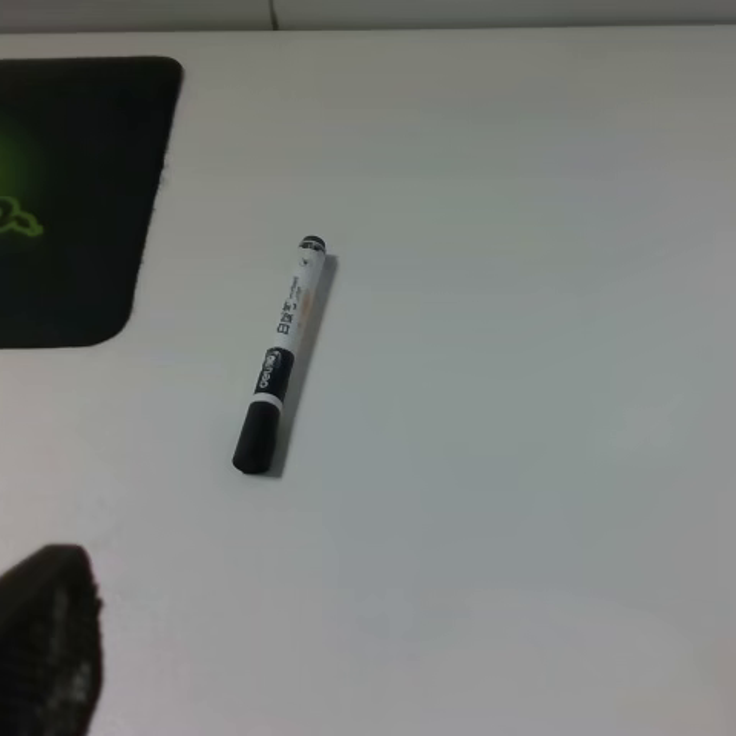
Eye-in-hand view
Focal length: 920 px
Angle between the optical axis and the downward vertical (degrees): 38
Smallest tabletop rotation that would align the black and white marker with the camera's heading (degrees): 16
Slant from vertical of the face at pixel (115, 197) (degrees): 88
